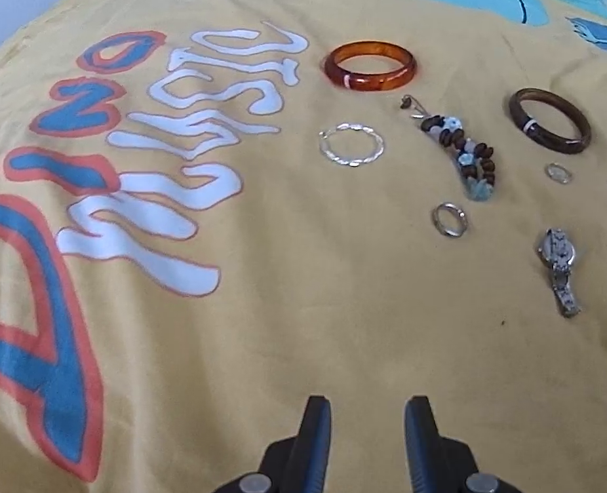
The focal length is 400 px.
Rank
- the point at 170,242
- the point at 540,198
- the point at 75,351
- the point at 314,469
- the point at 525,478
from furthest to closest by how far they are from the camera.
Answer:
the point at 540,198 → the point at 170,242 → the point at 75,351 → the point at 525,478 → the point at 314,469

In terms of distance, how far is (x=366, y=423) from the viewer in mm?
145

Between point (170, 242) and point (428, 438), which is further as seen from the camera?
point (170, 242)

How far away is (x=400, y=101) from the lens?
280 millimetres

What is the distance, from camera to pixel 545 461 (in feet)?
0.43

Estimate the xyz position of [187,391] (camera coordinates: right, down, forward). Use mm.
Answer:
(-49, 58, 154)

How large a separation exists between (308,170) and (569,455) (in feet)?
0.67

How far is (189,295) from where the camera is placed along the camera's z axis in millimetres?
180

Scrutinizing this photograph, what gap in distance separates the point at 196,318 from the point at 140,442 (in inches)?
2.36

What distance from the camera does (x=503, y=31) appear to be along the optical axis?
356 millimetres

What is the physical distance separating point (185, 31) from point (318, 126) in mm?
213

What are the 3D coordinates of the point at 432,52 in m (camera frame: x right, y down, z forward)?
(0.108, -0.181, 0.323)

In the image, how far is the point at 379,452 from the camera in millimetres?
138

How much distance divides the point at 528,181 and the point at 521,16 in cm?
32.7

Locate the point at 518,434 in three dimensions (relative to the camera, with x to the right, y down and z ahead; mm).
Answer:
(90, 79, 140)

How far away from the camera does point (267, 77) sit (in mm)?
295

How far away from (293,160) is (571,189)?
0.19 metres

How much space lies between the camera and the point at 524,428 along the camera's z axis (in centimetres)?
14.1

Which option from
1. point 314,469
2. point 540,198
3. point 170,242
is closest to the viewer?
point 314,469

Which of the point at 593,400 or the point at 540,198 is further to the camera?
the point at 540,198

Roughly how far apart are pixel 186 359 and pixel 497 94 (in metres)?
0.29

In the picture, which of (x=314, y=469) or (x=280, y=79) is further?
(x=280, y=79)

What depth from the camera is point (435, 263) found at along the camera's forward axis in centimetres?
19.2
